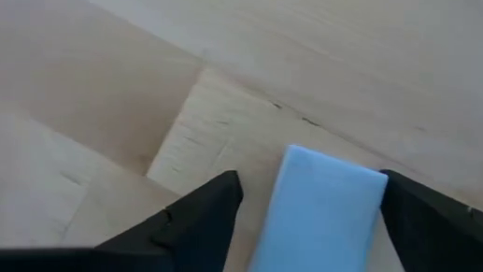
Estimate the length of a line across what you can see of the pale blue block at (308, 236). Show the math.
Physical size ≈ 3.3 cm
Endpoints: (264, 222), (366, 255)
Size in pixels = √((366 - 264)² + (255 - 222)²) = 107 px
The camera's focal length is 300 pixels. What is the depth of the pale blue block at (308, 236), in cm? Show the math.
Depth = focal length × physical size / size in pixels = 300 × 3.3 / 107 = 9.3 cm
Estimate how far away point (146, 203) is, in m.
0.10
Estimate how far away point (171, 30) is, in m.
0.11
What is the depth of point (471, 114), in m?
0.11
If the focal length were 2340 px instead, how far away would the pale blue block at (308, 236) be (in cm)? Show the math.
Depth = focal length × physical size / size in pixels = 2340 × 3.3 / 107 = 72.2 cm
